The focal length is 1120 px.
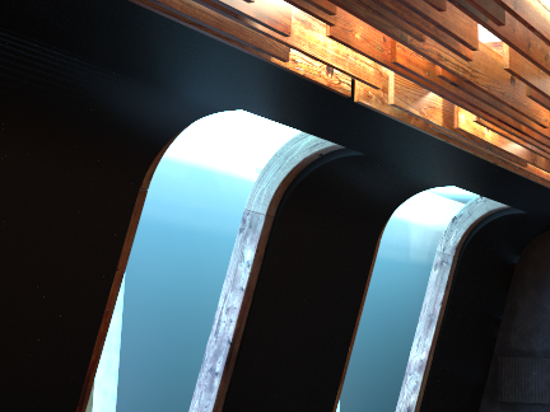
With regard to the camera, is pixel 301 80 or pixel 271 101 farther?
pixel 271 101

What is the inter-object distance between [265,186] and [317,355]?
63.5 inches

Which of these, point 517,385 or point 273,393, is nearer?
point 273,393

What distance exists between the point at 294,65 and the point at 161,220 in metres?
4.02

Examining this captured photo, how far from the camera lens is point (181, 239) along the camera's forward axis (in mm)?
8632

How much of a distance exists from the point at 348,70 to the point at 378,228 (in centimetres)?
430

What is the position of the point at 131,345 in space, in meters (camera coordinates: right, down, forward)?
(-1.00, 0.97, 8.10)

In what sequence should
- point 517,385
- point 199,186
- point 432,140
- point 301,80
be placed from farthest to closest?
point 517,385 → point 199,186 → point 432,140 → point 301,80

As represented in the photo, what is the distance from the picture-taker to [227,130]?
30.2ft

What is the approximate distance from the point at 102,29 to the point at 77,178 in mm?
1436

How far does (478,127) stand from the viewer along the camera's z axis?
582 cm

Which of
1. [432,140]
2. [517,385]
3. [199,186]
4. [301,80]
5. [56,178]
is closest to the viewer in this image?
[301,80]

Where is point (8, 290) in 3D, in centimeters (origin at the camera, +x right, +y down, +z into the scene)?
(-129, 40, 561)

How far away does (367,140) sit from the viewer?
671 centimetres

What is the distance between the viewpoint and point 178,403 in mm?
8560

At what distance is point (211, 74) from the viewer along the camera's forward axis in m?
5.19

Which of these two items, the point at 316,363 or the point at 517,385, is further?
the point at 517,385

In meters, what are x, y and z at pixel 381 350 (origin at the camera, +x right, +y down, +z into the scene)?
(1.09, 1.47, 11.56)

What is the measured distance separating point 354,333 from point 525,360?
10.6 ft

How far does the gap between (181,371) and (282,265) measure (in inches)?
56.7

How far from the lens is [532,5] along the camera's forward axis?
3769 mm

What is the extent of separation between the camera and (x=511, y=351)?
37.9 feet

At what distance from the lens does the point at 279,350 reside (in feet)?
26.0
